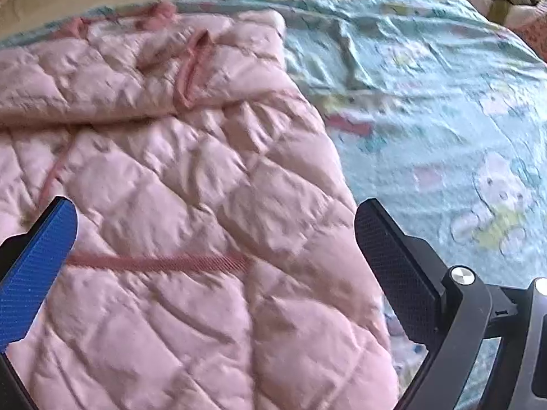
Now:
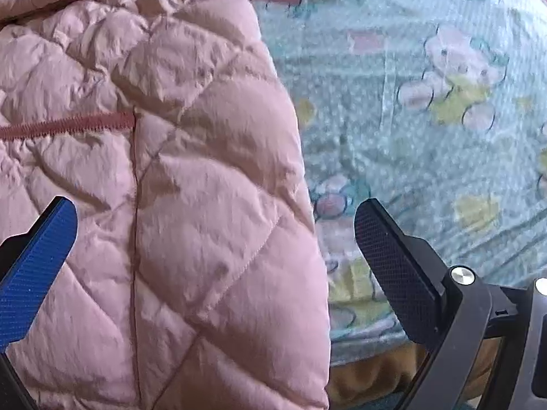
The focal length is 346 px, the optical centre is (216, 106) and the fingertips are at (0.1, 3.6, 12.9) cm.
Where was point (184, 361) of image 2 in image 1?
out of view
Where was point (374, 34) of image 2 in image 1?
[434, 169]
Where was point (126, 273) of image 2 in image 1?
[250, 391]
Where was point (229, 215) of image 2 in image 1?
[334, 346]
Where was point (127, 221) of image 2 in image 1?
[248, 351]
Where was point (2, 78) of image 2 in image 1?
[98, 201]
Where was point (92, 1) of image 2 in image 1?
[176, 120]
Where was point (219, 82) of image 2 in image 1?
[319, 233]
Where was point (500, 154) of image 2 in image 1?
[526, 270]
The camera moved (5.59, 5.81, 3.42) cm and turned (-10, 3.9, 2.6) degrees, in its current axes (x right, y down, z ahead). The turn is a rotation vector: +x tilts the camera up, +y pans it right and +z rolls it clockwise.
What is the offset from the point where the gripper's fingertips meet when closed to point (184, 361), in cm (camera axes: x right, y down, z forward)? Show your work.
Same point in image 1: out of view, so can't triangulate
Depth by eye ≈ 11.0 cm
Right of the camera ≈ -1.3 cm
Down from the camera ≈ 10.2 cm
Offset = (right, down, depth) - fingertips = (-1.3, 10.2, 11.0) - (0.1, 3.6, 12.9) = (-1.4, 6.6, -1.9) cm
Between the fingers? no
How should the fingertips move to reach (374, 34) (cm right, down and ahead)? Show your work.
Same point in image 1: (434, 169)
Lens distortion: too large to triangulate
Depth by eye ≈ 25.3 cm
Right of the camera ≈ 12.7 cm
Down from the camera ≈ -5.8 cm
Offset = (right, down, depth) - fingertips = (12.7, -5.8, 25.3) - (0.1, 3.6, 12.9) = (12.6, -9.4, 12.4) cm
Between the fingers? no
